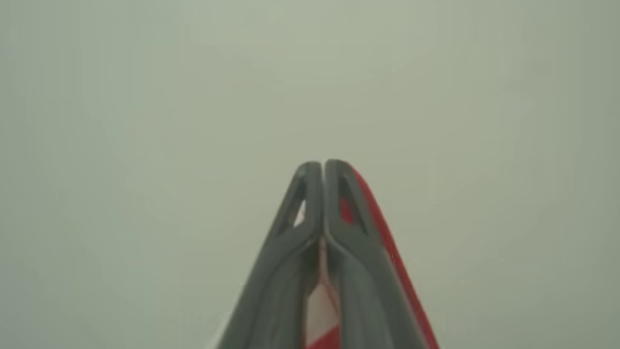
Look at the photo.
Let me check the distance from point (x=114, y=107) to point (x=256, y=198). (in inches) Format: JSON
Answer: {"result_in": 11.7}
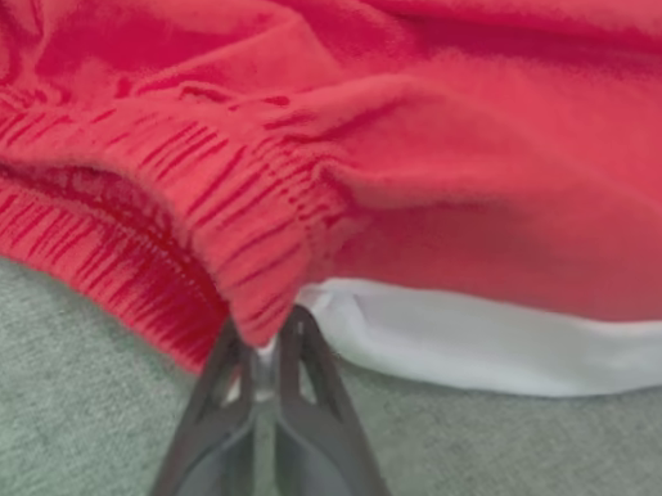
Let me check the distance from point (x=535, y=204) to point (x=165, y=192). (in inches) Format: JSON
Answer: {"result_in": 2.7}
